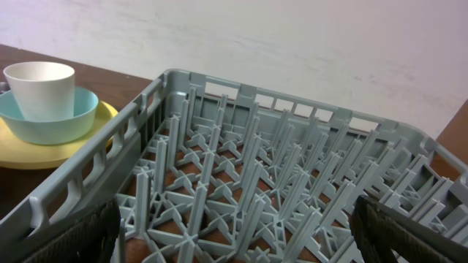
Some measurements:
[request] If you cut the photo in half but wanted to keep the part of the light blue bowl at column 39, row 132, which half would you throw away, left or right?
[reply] right
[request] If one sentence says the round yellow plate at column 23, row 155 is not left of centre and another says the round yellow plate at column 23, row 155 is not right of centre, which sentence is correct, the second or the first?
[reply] the second
